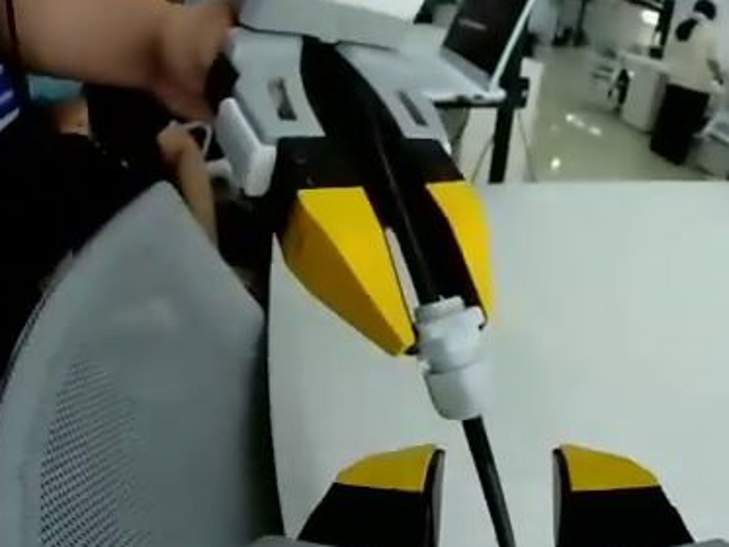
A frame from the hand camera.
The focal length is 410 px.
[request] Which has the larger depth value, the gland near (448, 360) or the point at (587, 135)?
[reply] I think the point at (587, 135).
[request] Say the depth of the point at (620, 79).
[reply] I'd estimate 3.49 m.
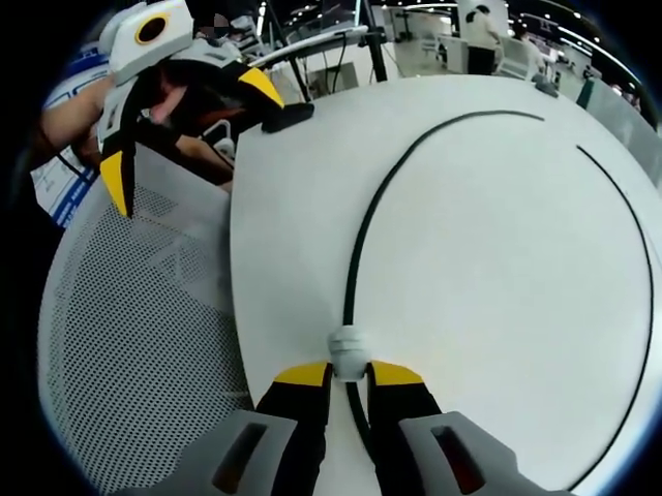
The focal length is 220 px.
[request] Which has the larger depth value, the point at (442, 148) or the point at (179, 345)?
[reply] I think the point at (442, 148).
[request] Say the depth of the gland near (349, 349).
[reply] I'd estimate 0.11 m.
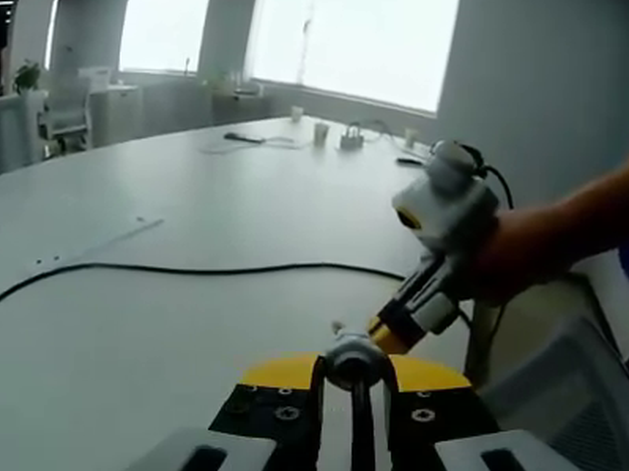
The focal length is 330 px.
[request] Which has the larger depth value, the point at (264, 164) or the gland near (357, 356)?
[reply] I think the point at (264, 164).
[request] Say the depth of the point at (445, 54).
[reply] I'd estimate 2.01 m.
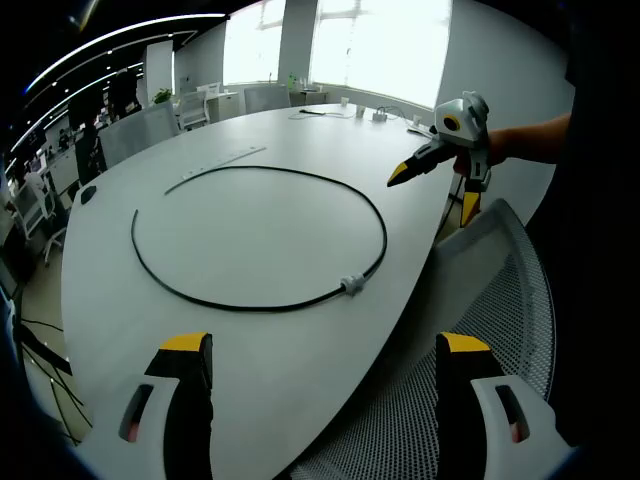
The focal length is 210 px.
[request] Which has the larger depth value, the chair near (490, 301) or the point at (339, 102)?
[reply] I think the point at (339, 102).
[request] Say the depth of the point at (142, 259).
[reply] I'd estimate 0.27 m.
